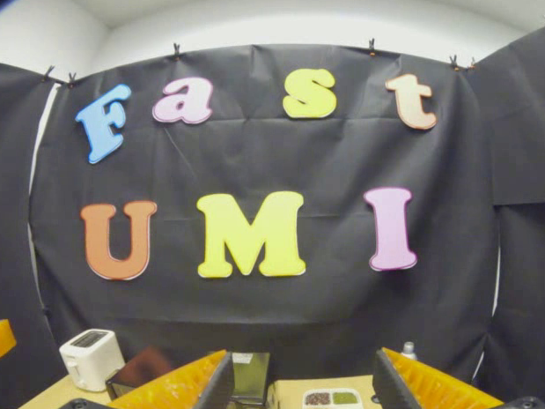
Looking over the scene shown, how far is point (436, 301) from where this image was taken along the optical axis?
0.760m

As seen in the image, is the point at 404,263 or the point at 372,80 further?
the point at 372,80

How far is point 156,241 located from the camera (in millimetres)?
825

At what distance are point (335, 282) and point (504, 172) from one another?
76.6 cm

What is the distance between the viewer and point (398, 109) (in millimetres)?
923

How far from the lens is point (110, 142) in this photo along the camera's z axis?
0.859m

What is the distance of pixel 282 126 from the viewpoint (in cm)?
92.2

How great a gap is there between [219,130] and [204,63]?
35.9 cm

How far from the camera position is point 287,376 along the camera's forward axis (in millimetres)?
751

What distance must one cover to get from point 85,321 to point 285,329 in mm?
724

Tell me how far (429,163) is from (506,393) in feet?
3.311

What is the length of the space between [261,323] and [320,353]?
22.4cm

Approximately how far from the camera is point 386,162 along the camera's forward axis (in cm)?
88.1

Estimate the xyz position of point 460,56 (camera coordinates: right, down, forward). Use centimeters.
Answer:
(86.3, -88.5, 95.8)

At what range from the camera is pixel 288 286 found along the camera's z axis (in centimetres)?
81.2

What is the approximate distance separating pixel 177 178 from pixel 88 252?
1.389 ft

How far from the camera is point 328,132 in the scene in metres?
0.913

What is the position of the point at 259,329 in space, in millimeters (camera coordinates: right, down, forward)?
(-47, 428, 784)

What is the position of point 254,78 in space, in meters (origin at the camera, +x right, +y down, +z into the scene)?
(-0.076, -0.537, 0.955)

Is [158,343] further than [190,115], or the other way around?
[190,115]
